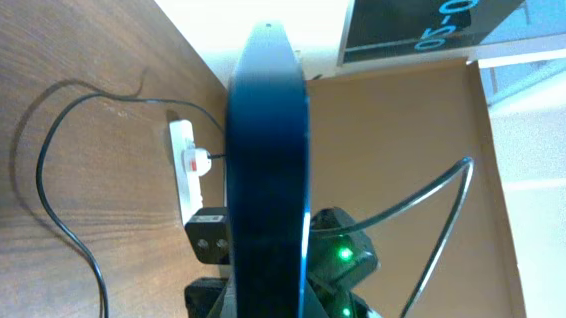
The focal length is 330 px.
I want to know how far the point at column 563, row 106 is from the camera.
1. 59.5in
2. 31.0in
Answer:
1.
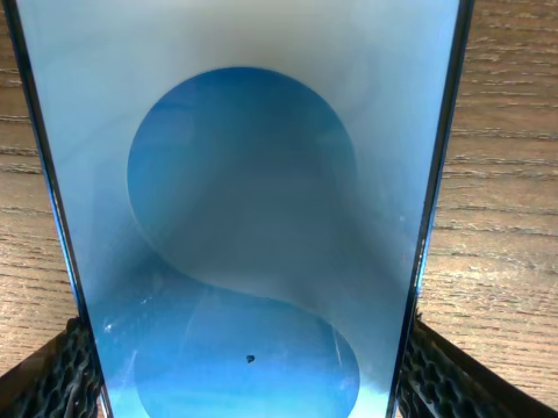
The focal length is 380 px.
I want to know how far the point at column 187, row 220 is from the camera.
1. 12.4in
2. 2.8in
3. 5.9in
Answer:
2.
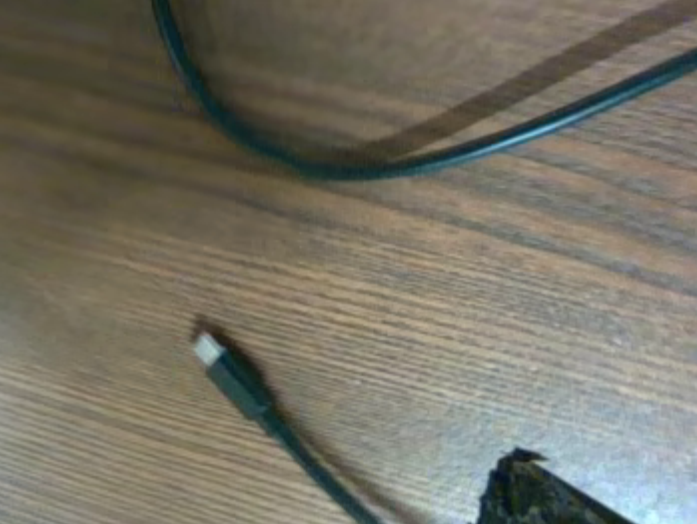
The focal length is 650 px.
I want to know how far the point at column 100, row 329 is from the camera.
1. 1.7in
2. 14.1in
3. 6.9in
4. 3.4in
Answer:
3.
